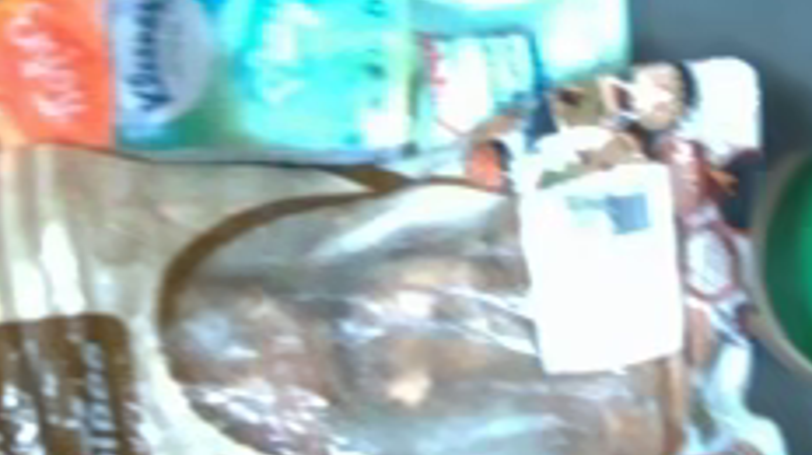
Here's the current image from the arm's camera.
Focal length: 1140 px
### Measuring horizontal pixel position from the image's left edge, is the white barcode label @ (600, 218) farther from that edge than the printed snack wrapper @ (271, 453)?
yes

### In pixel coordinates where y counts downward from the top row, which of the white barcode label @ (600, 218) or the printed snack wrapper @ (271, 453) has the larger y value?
the printed snack wrapper

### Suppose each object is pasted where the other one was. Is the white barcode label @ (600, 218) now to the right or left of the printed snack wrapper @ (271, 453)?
left

